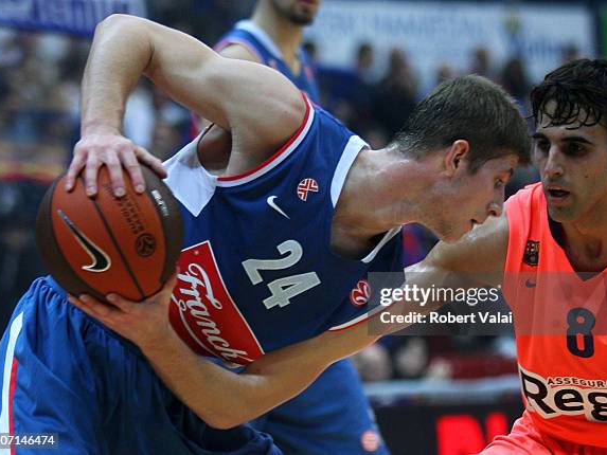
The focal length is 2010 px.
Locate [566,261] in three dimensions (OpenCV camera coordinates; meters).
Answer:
(0.93, 0.12, 7.15)

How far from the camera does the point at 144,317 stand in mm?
5935

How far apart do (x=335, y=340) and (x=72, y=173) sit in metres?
1.90

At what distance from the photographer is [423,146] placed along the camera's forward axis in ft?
22.2

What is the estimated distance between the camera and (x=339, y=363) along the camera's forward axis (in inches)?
374

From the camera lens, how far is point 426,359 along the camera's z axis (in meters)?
17.0

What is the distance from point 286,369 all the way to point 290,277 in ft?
1.62

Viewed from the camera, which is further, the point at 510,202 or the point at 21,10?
the point at 21,10

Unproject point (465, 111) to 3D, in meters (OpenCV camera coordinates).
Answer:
(0.54, -0.39, 6.76)

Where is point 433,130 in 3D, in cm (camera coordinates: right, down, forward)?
(44, -33, 676)

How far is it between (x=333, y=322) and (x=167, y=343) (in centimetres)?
104

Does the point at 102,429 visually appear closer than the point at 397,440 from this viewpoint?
Yes

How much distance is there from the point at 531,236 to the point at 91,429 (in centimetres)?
177

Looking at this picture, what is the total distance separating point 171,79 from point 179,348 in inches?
34.3

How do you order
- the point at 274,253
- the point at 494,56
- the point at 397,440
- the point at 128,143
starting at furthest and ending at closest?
the point at 494,56 → the point at 397,440 → the point at 274,253 → the point at 128,143

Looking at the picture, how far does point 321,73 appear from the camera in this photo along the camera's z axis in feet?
70.3

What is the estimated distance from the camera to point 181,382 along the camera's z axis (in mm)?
6532

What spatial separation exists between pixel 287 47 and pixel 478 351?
6.76 m

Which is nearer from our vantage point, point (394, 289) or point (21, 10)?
point (394, 289)

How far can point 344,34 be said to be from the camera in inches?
851

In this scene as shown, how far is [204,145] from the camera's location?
701cm

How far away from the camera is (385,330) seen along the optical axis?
7.58 meters

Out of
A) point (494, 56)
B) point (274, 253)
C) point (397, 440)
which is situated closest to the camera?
point (274, 253)
